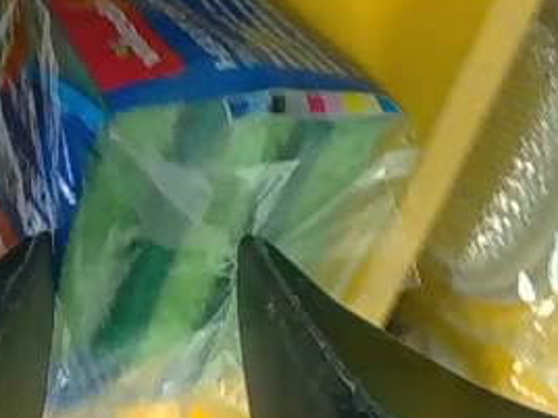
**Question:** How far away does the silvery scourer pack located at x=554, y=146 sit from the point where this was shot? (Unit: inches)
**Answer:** Estimated at 8.8 inches.

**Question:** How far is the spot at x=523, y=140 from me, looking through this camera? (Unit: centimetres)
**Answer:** Roughly 22.9 centimetres from the viewpoint.

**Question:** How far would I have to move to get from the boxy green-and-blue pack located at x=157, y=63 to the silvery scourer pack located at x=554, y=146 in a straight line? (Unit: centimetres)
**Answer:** roughly 12.6 centimetres

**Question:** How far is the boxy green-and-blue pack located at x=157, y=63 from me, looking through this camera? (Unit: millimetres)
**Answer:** The depth is 139 millimetres.

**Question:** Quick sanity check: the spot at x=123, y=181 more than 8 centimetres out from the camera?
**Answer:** yes

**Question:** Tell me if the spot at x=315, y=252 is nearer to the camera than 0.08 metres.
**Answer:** no

